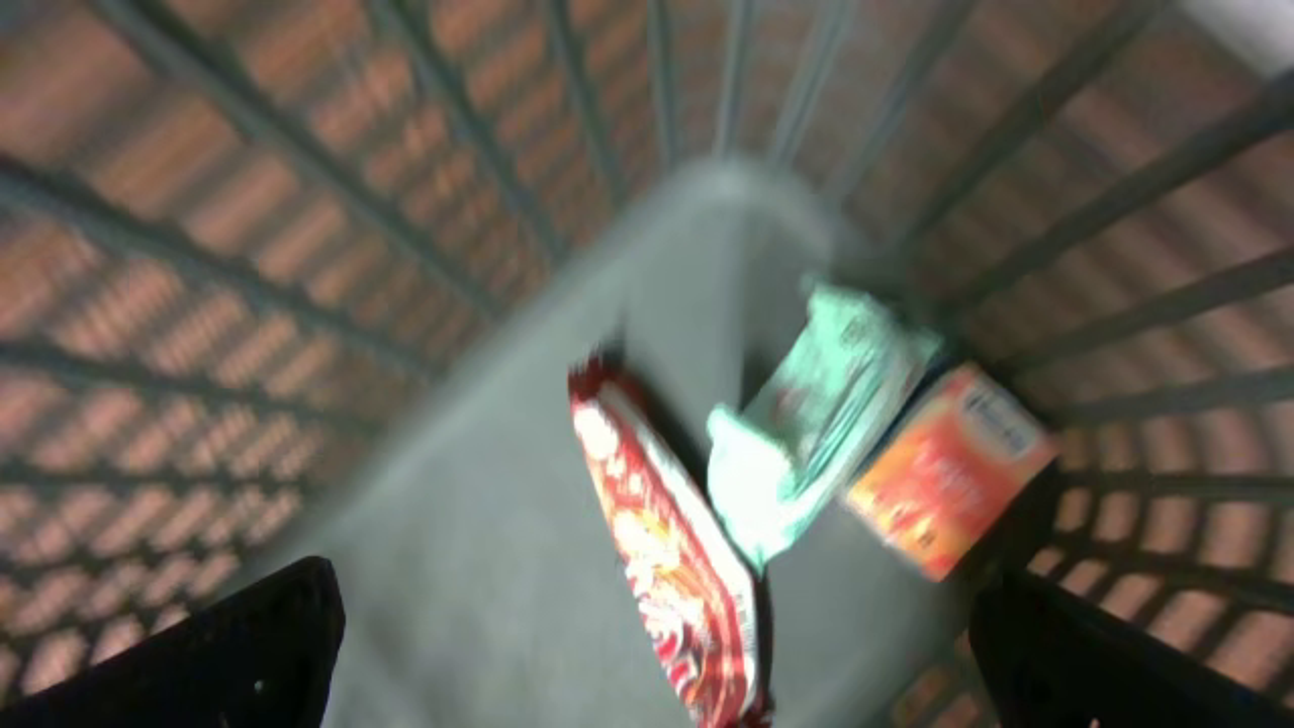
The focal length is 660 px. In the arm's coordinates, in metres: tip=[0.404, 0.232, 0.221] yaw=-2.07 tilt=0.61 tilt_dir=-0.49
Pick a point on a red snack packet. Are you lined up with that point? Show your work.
Red snack packet: pixel (684, 569)
Where the gripper would land if lowered vertically: (653, 516)
Gap right in the picture ≈ 0.012 m
Gap up in the picture ≈ -0.021 m
Picture right, in the arm's axes = (cos(yaw), sin(yaw)) = (cos(-2.07), sin(-2.07)) = (-0.479, -0.878)
Picture up, in the arm's axes = (-sin(yaw), cos(yaw)) = (0.878, -0.479)
Move = gap right × picture right + gap up × picture up = 0.012 × (-0.479, -0.878) + (-0.021) × (0.878, -0.479) = (-0.024, 0.000) m
New position = tip + move = (0.404, 0.232) + (-0.024, 0.000) = (0.380, 0.232) m
Length of the move = √((-0.024)² + 0.000²) = 0.024 m
Lined up (within 0.02 m)? 0.024 ≥ 0.02, so no
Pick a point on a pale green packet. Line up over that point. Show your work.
Pale green packet: pixel (793, 445)
Where the gripper would land if lowered vertically: (653, 516)
Gap right in the picture ≈ 0.056 m
Gap up in the picture ≈ 0.029 m
Picture right, in the arm's axes = (cos(yaw), sin(yaw)) = (cos(-2.07), sin(-2.07)) = (-0.479, -0.878)
Picture up, in the arm's axes = (-sin(yaw), cos(yaw)) = (0.878, -0.479)
Move = gap right × picture right + gap up × picture up = 0.056 × (-0.479, -0.878) + 0.029 × (0.878, -0.479) = (-0.001, -0.063) m
New position = tip + move = (0.404, 0.232) + (-0.001, -0.063) = (0.403, 0.169) m
Length of the move = √((-0.001)² + (-0.063)²) = 0.063 m
Lined up to begin with (within 0.02 m)? 0.063 ≥ 0.02, so no
